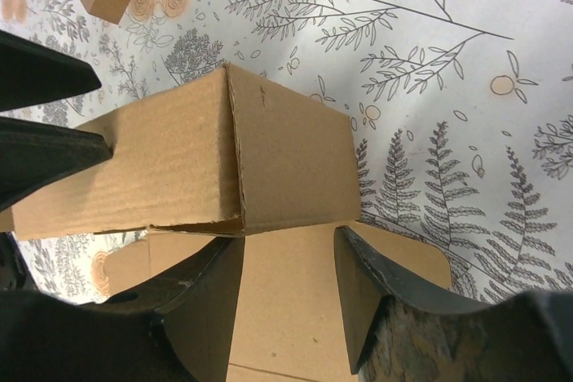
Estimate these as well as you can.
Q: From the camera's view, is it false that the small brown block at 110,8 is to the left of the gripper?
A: No.
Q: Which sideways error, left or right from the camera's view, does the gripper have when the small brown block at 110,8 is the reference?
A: Right.
